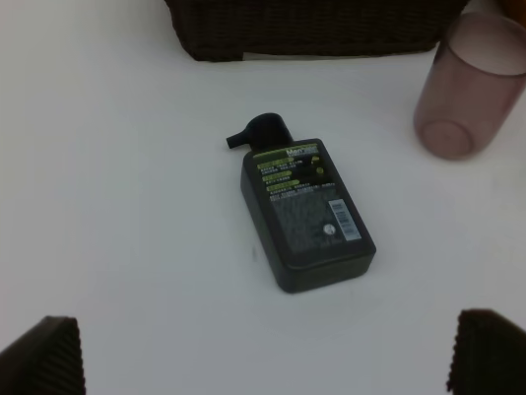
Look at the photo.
How much up or down, in tool terms, separates the jaws' aim from the dark basket located at column 324, row 17? Measure in mm. Digits only. Positive means down.
-9

How far do I shift left or right to line up with the flask located at column 304, row 212? Measure in mm. Digits only. Count left as positive.
-35

Quick one: fingertip distance to the cup located at column 475, row 84? Measure in mm. Digits only.
338

